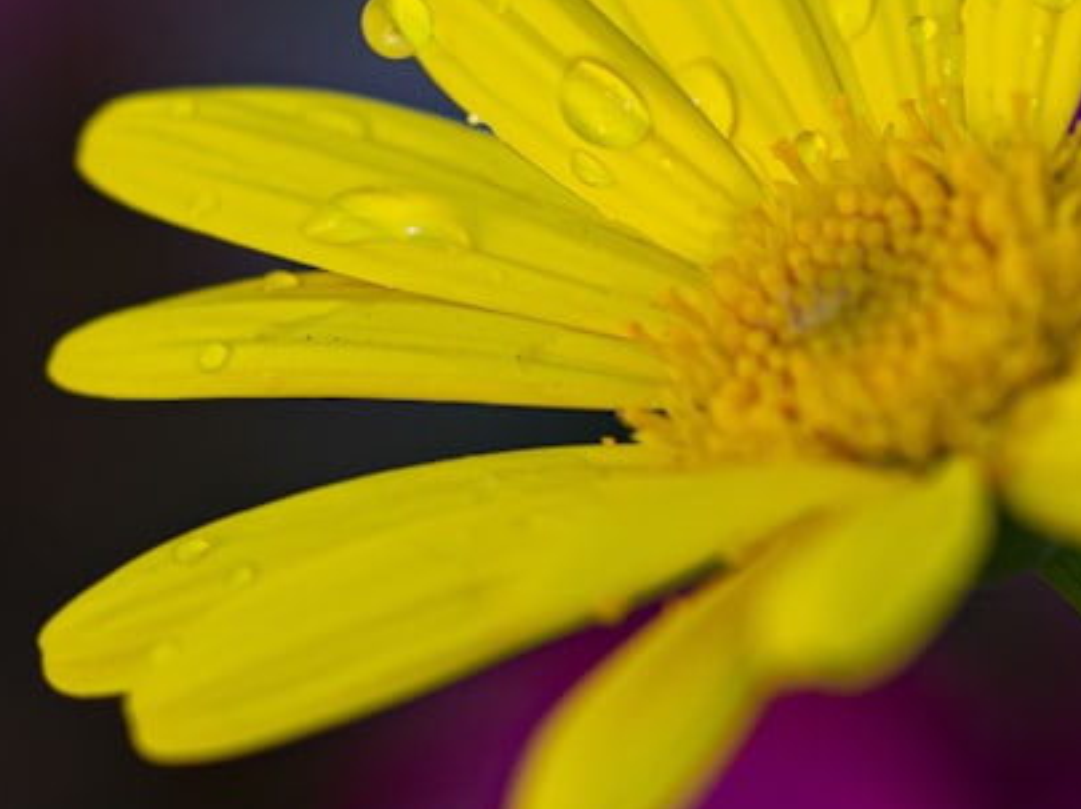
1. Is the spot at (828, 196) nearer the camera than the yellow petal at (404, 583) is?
No.
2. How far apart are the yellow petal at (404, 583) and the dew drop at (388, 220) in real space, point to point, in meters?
Approx. 0.024 m.
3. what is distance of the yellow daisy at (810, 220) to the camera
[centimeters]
Approx. 15.1 cm.
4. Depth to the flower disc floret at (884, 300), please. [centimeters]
Approx. 14.3 cm.
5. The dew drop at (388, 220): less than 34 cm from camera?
Yes.
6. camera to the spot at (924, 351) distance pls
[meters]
Approx. 0.138 m.
